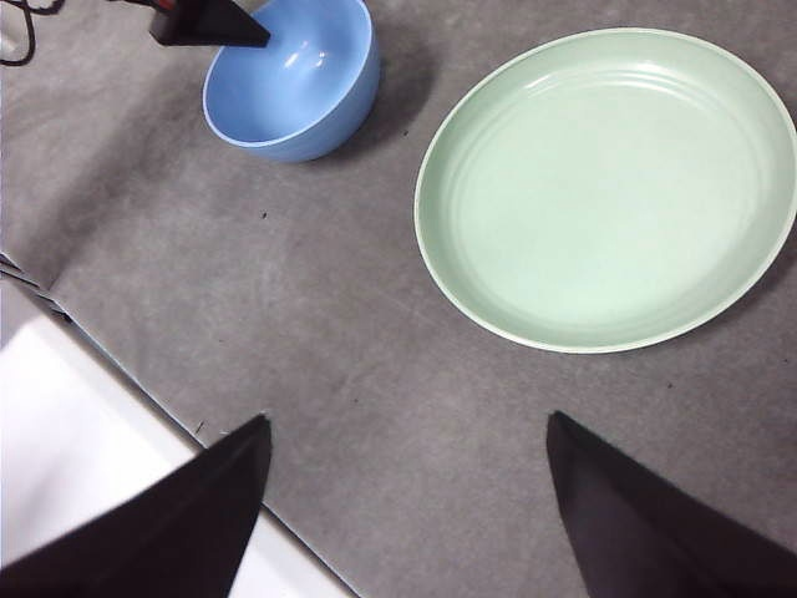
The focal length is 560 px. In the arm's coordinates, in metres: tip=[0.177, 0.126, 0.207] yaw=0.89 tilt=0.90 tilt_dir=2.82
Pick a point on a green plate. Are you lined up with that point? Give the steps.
Green plate: pixel (604, 192)
Spot straight below the gripper: (560, 512)
Offset right in the image: about 0.046 m
Offset up in the image: about 0.174 m
Image right, in the arm's axes = (cos(yaw), sin(yaw)) = (cos(0.89), sin(0.89)) = (0.629, 0.777)
Image up, in the arm's axes = (-sin(yaw), cos(yaw)) = (-0.777, 0.629)
Move = offset right * image right + offset up * image up = 0.046 * (0.629, 0.777) + 0.174 * (-0.777, 0.629) = (-0.106, 0.145) m
Goal = tip + move = (0.177, 0.126) + (-0.106, 0.145) = (0.071, 0.271) m
Length of the move = sqrt((-0.106)^2 + 0.145^2) = 0.180 m
Lined up (within 0.02 m)? 0.180 >= 0.02, so no
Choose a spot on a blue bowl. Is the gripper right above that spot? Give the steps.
Blue bowl: pixel (287, 100)
Spot straight below the gripper: (560, 512)
Offset right in the image: about -0.176 m
Offset up in the image: about 0.310 m
Image right, in the arm's axes = (cos(yaw), sin(yaw)) = (cos(0.89), sin(0.89)) = (0.629, 0.777)
Image up, in the arm's axes = (-sin(yaw), cos(yaw)) = (-0.777, 0.629)
Move = offset right * image right + offset up * image up = -0.176 * (0.629, 0.777) + 0.310 * (-0.777, 0.629) = (-0.352, 0.058) m
Goal = tip + move = (0.177, 0.126) + (-0.352, 0.058) = (-0.175, 0.184) m
Length of the move = sqrt((-0.352)^2 + 0.058^2) = 0.357 m
Lined up (within 0.02 m)? 0.357 >= 0.02, so no
